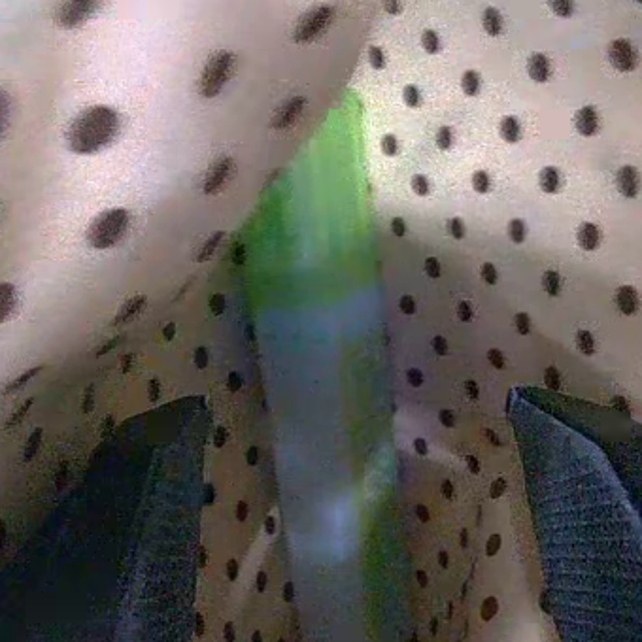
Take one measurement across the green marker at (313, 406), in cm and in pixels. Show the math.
Actual size ≈ 2.3 cm
Opposite edges: (269, 411), (391, 398)
Size in the image = √((391 − 269)² + (411 − 398)²) = 123 px
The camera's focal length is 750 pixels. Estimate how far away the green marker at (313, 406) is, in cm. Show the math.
Depth = focal length × actual size / size in the image = 750 × 2.3 / 123 = 14.0 cm
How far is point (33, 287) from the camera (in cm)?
6.1
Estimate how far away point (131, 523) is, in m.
0.070
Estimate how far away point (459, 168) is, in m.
0.116
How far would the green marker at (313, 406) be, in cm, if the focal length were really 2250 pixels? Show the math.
Depth = focal length × actual size / size in the image = 2250 × 2.3 / 123 = 42.1 cm
